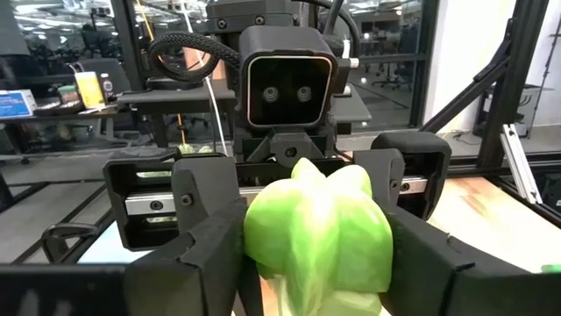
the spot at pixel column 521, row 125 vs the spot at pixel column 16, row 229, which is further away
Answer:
The spot at pixel column 521, row 125.
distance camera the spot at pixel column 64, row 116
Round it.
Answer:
Roughly 5 feet.
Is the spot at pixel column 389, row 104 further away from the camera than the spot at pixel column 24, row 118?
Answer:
Yes.
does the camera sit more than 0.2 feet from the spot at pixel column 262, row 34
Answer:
Yes.
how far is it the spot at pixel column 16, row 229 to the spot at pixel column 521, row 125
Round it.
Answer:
Roughly 15 feet.
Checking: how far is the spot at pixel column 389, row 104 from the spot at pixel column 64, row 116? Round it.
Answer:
Roughly 11 feet.
